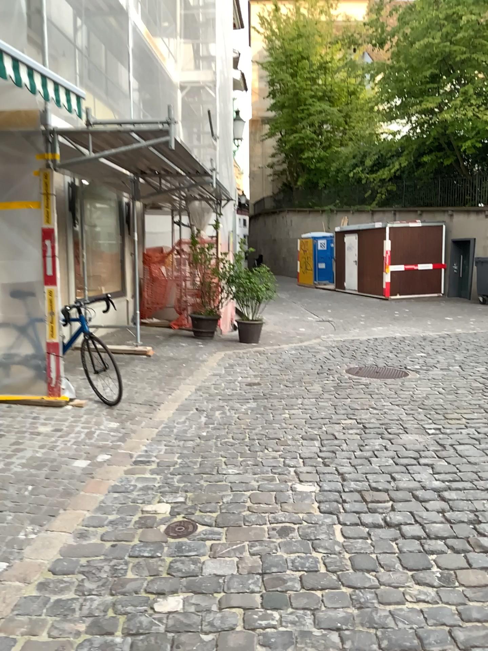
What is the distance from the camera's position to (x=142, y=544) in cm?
268

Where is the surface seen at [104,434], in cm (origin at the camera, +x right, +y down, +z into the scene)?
(-108, 85, 415)

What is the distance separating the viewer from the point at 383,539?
2.70 meters

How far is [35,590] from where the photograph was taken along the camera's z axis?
7.66 ft

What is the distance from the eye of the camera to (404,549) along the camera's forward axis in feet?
8.53

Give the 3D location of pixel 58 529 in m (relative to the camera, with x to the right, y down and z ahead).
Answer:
(-0.97, 1.07, 2.82)

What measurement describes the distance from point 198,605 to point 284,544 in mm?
593

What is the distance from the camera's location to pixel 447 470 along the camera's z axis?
3.48m

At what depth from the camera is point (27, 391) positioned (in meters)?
4.93

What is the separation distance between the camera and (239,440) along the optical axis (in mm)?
4105

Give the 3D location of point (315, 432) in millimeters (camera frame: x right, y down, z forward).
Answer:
(553, 856, 4270)

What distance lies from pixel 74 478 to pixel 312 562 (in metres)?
1.65

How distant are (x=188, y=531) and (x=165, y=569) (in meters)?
0.34

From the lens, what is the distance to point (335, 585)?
234cm

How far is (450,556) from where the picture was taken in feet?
8.28
